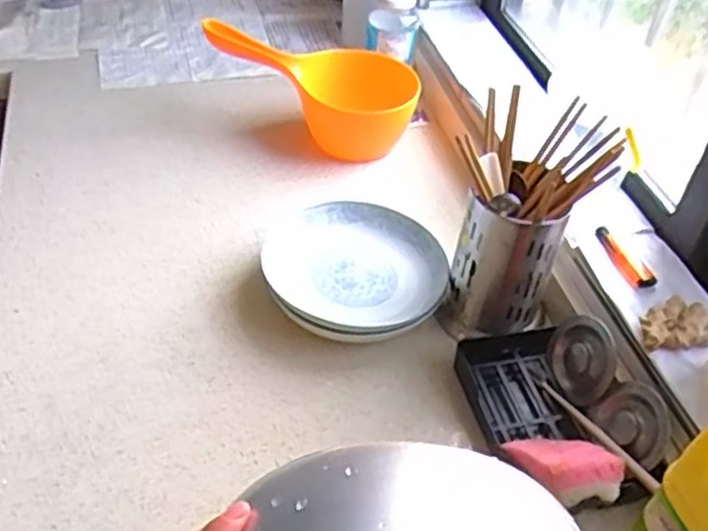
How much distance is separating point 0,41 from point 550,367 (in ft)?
3.438

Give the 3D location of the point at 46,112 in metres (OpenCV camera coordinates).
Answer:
(-0.436, -0.218, 1.058)

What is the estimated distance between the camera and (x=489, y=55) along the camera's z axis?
1228 mm

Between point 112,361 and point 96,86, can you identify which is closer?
point 112,361

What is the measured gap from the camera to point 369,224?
87.6 cm

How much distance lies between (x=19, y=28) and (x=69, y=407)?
80.4 cm

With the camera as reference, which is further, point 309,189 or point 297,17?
point 297,17

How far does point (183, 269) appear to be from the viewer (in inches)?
33.37

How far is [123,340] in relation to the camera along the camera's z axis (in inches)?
30.17

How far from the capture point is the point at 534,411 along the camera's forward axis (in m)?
0.724

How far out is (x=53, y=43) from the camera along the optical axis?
4.006ft

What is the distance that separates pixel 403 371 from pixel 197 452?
21.3 cm

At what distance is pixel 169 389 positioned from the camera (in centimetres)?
72.2

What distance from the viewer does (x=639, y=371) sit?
2.247 ft

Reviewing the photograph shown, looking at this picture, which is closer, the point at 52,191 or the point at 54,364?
the point at 54,364

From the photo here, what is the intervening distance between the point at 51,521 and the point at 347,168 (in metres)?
0.593

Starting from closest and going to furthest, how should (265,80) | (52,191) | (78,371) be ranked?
1. (78,371)
2. (52,191)
3. (265,80)

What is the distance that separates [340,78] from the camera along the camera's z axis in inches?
42.34

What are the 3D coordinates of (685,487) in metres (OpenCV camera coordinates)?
(0.216, 0.145, 0.484)

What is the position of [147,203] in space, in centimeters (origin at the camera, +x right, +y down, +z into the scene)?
(-25.7, -7.7, 92.6)

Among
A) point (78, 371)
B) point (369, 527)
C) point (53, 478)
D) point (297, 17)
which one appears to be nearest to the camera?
point (369, 527)

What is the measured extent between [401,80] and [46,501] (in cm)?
73.1

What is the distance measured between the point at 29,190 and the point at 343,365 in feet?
1.528
